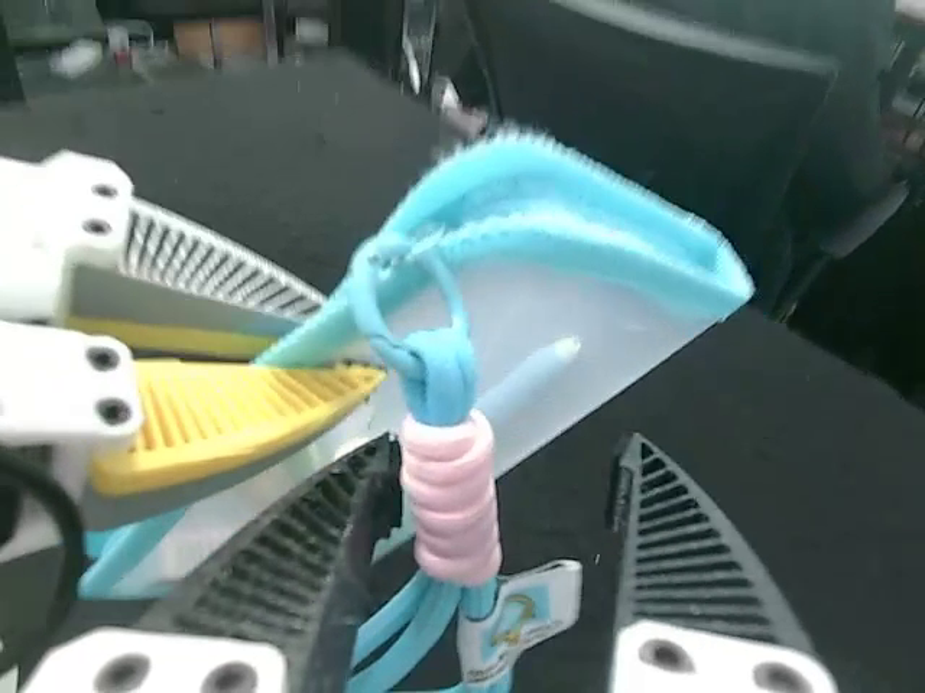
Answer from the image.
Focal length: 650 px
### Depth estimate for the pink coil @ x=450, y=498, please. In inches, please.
About 4.7 inches

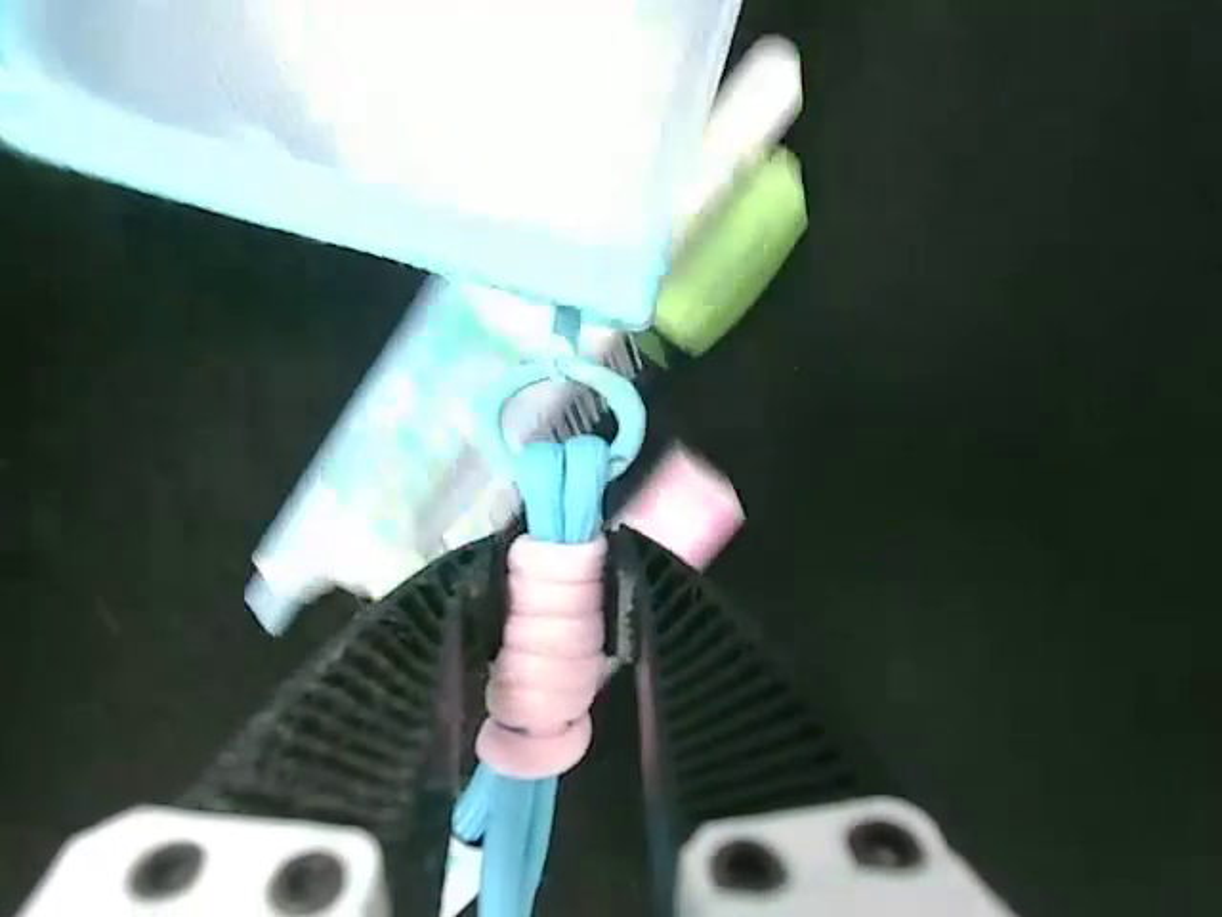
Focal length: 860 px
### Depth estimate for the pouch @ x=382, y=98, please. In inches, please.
About 6.8 inches

